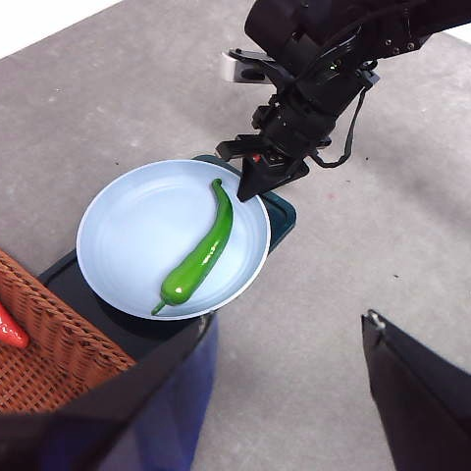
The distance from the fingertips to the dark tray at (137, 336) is 0.35 metres.
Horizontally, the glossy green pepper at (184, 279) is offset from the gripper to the left.
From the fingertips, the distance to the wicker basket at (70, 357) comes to 0.33 metres.
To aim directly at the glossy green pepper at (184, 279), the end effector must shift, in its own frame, down.
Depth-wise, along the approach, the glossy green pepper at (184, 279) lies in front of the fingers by 0.29 metres.
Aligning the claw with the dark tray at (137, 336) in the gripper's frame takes 0.15 metres to the left and 0.17 metres down.
